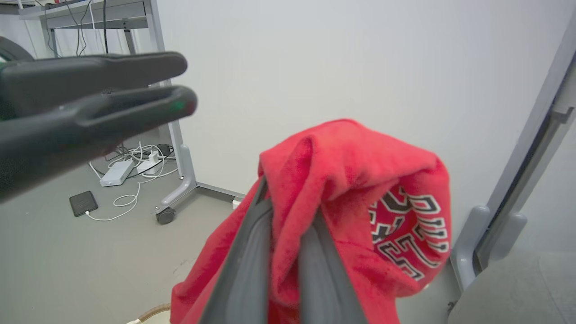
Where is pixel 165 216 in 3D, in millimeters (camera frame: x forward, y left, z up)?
(803, 441, -202)

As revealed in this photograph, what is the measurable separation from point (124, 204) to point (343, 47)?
3.328 ft

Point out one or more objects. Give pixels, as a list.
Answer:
- jersey (341, 180)

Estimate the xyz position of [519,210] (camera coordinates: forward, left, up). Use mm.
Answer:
(514, -580, -121)

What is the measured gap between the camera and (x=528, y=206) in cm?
50.1

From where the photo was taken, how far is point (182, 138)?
84.9 centimetres

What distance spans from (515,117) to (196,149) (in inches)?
36.41

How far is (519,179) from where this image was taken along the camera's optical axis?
19.27 inches

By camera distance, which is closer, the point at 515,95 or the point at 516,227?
the point at 515,95

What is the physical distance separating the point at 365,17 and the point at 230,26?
349 mm

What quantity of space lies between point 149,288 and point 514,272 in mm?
797

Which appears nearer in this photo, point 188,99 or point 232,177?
point 188,99

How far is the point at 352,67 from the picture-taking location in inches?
20.58

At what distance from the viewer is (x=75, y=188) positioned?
1017 millimetres

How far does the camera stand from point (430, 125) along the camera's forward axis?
0.511 m

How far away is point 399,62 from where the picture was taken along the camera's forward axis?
48.1 cm

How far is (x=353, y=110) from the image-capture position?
56.4 centimetres

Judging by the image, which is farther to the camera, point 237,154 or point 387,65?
point 237,154
